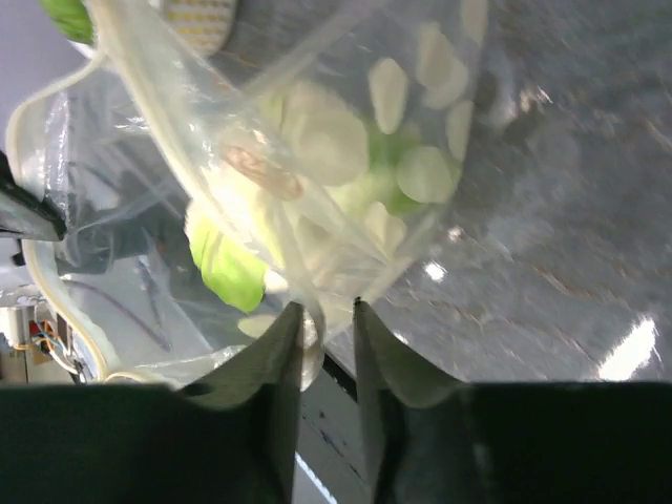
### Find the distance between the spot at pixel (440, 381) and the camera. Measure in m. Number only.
0.079

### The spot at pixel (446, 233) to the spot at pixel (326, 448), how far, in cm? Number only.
24.8

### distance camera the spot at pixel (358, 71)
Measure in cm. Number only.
28.3

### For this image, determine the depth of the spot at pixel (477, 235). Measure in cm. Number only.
25.4

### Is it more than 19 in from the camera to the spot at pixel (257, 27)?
No.

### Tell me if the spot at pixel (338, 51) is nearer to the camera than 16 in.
Yes.

